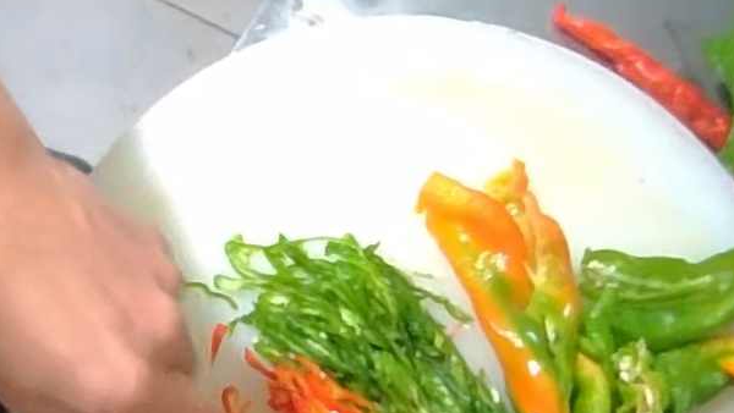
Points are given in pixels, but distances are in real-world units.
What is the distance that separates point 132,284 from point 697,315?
29.1cm

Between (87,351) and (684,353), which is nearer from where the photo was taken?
(87,351)

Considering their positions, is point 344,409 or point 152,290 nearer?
point 152,290

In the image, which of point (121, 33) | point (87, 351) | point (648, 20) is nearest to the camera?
point (87, 351)

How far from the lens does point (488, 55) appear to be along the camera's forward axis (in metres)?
0.440

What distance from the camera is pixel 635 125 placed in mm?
429

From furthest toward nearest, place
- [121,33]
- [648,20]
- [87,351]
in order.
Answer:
[121,33]
[648,20]
[87,351]

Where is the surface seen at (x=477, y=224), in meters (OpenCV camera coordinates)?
(0.058, 0.010, 0.393)

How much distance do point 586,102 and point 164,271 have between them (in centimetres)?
27.6

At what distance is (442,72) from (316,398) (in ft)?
0.664

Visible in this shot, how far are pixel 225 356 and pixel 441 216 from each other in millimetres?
137

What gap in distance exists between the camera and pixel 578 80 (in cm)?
43.6

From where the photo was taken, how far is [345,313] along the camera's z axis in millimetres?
373

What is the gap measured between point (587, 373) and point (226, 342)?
0.185 metres

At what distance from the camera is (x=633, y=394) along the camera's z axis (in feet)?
1.194

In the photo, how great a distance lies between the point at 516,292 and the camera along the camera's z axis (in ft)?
1.265

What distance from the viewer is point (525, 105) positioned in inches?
17.15

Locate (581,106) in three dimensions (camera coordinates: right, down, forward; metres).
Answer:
(0.123, -0.057, 0.432)

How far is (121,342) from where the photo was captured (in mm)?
230

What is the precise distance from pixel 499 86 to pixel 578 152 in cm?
5.9

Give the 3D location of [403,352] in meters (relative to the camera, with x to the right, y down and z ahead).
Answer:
(0.018, 0.076, 0.376)

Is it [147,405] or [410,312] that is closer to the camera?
[147,405]

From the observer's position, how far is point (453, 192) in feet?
1.301
